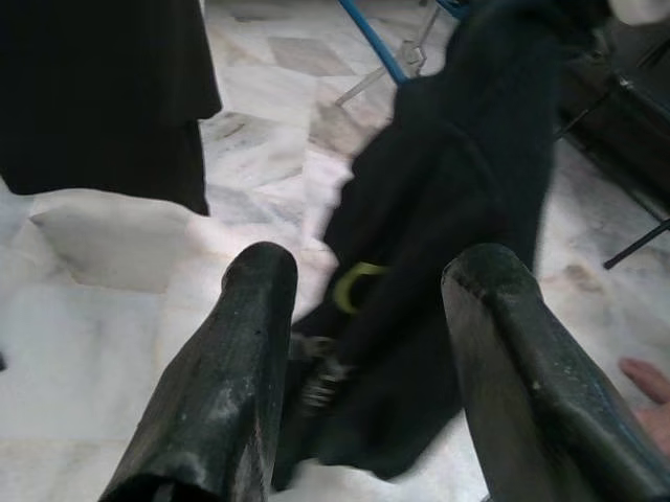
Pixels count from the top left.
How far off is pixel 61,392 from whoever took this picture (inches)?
29.2 inches
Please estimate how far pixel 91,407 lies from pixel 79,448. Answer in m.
0.069 meters
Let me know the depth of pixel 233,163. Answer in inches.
47.2 inches
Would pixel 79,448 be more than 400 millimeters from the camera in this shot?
Yes
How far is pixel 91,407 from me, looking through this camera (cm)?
73.9 centimeters
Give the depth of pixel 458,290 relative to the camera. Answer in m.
0.097 meters
